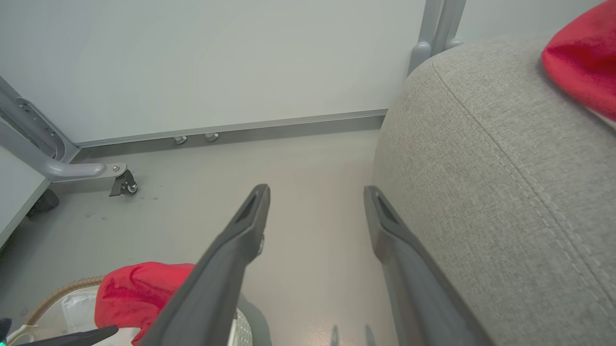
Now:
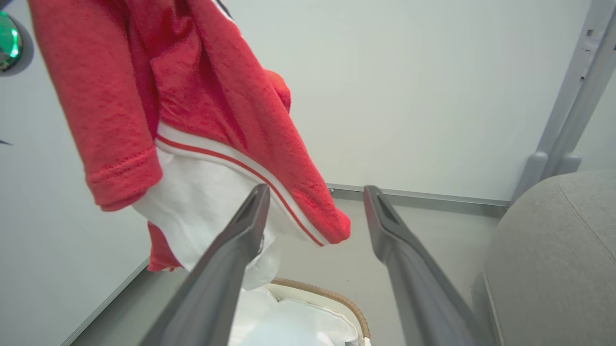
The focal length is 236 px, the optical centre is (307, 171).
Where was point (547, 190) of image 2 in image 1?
[421, 75]
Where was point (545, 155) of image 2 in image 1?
[427, 46]
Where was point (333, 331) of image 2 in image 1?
hidden
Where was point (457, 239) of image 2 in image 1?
[353, 158]
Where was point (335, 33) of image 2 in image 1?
out of view
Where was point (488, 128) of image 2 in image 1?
[364, 18]
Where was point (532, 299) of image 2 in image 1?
[410, 220]
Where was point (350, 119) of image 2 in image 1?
[195, 32]
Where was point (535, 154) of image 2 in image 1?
[417, 46]
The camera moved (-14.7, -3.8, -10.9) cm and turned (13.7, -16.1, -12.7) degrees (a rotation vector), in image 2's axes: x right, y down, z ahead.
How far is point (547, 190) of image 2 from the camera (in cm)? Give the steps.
Same point in image 1: (421, 75)
Lens distortion: too large to triangulate
Depth ≈ 33.8 cm
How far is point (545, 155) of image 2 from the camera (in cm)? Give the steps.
Same point in image 1: (427, 46)
Lens distortion: too large to triangulate
Depth ≈ 53.8 cm
